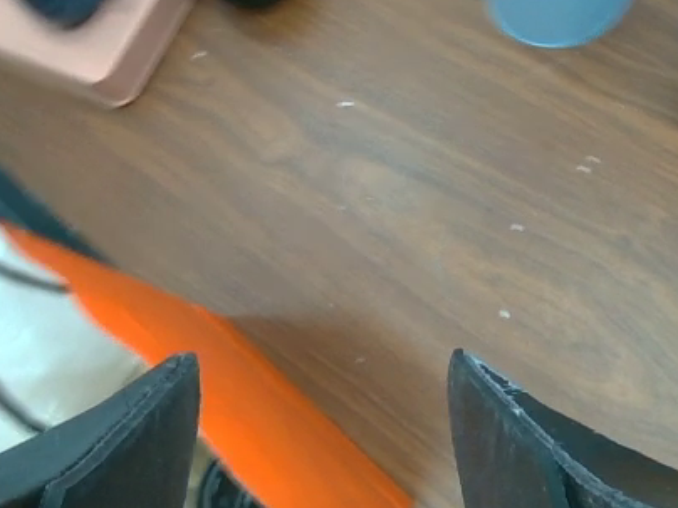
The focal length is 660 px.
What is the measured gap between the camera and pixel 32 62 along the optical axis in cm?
60.8

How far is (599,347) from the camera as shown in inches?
18.03

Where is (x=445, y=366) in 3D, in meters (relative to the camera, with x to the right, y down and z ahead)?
(0.078, 0.083, 0.483)

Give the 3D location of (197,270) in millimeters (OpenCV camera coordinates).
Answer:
(-119, 14, 553)

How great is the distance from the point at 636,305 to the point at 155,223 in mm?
389

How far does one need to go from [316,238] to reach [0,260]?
27.1 cm

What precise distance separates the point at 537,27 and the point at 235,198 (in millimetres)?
271

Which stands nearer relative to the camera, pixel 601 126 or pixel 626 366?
pixel 626 366

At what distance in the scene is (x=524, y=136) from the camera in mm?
505

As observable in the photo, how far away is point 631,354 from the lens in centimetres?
45.2

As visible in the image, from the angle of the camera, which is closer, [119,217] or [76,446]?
[76,446]

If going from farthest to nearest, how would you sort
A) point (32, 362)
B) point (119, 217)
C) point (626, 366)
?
point (119, 217)
point (626, 366)
point (32, 362)

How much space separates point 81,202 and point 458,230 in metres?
0.341

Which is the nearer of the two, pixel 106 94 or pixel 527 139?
pixel 527 139

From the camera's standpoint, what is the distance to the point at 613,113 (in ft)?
1.613

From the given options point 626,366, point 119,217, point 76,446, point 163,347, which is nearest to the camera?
point 76,446

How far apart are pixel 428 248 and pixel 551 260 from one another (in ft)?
0.293

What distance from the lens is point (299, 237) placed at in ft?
1.756

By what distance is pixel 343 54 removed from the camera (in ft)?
1.843

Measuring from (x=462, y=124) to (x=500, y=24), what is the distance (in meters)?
0.086

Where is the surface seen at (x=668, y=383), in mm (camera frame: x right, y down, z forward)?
(222, 87, 442)

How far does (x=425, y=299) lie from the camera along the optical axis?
497 millimetres

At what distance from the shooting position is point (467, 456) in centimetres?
12.6
